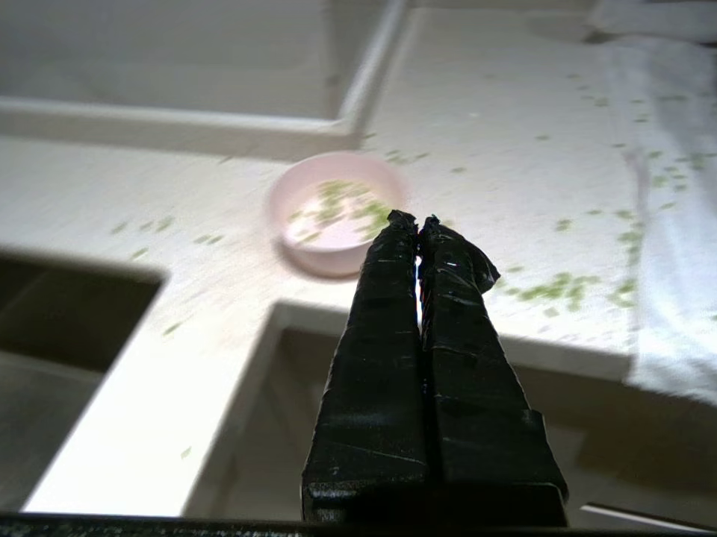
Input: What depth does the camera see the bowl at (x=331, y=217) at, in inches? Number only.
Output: 17.1
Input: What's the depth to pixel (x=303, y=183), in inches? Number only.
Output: 17.1
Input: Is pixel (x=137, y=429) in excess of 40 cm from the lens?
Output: no
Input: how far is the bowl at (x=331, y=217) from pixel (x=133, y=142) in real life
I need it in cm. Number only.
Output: 26.3
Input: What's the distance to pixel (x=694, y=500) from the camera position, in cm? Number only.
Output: 49.0
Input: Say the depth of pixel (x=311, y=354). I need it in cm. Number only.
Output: 44.0
